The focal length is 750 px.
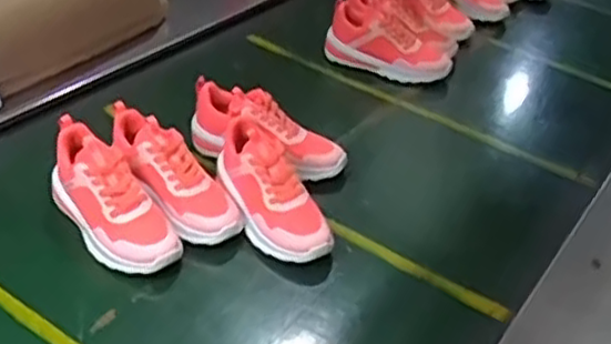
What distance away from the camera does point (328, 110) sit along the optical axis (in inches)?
61.09

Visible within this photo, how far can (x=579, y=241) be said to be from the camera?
51.91 inches

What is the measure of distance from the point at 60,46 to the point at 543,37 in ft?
3.958

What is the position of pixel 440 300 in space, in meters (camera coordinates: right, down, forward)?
(0.179, 0.170, 0.991)

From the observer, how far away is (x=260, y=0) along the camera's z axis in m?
1.734

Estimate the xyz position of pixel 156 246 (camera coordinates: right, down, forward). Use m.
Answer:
(-0.181, 0.091, 0.934)

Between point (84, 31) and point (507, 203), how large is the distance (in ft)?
2.818

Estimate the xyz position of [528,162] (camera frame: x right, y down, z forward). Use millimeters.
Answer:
(392, -16, 1297)

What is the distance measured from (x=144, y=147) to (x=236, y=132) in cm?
12.9

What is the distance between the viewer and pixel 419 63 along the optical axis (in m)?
1.457

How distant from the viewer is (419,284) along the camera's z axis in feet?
3.250

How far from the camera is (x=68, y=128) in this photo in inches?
39.91

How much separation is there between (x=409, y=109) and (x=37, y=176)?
2.043ft

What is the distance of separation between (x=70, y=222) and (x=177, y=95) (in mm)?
477

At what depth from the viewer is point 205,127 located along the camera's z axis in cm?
113.3

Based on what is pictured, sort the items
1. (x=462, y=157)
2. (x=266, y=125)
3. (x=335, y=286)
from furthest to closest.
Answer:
(x=462, y=157), (x=266, y=125), (x=335, y=286)

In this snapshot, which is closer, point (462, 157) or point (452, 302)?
point (452, 302)

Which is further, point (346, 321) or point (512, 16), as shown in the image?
point (512, 16)

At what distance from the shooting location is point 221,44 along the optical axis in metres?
1.461

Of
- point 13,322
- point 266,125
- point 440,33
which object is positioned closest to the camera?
point 13,322

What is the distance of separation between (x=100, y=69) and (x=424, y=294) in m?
0.793

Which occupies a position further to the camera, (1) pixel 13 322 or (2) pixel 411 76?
(2) pixel 411 76

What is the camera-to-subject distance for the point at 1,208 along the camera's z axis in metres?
1.057
